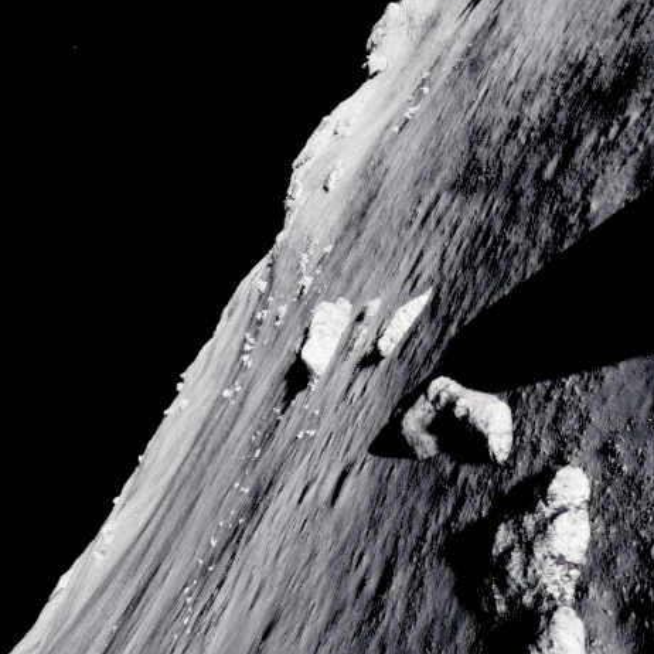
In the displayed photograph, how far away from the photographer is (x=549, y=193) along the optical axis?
12.9 meters

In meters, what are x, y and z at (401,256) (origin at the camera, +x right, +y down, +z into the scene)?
(4.27, -4.07, 26.52)

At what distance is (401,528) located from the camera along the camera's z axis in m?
10.0

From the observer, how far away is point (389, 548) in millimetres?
9979

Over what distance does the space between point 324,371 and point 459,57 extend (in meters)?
53.0

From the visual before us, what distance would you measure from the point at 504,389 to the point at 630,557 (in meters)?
4.38

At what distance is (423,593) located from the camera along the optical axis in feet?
26.4

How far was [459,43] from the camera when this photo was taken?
229 ft

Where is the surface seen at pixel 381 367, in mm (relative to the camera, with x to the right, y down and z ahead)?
(2128, 1594, 18053)

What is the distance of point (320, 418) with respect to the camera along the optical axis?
2138cm

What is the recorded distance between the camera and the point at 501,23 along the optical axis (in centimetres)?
4181

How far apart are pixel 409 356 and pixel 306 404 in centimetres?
1108

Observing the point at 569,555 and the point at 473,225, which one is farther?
the point at 473,225

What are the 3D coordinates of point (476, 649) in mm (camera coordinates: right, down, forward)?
(2044, 4431, 6334)

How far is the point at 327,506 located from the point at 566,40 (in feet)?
74.9

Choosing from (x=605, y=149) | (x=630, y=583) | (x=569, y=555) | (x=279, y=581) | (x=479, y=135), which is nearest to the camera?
(x=630, y=583)

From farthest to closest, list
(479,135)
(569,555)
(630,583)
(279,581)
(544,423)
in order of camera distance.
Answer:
1. (479,135)
2. (279,581)
3. (544,423)
4. (569,555)
5. (630,583)

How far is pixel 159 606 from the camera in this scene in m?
28.7

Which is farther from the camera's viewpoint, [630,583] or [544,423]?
[544,423]

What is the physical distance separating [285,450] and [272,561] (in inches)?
307

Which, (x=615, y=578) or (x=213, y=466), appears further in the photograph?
(x=213, y=466)

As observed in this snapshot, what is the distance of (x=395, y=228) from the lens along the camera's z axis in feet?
111

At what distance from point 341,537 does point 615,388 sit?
8526 millimetres
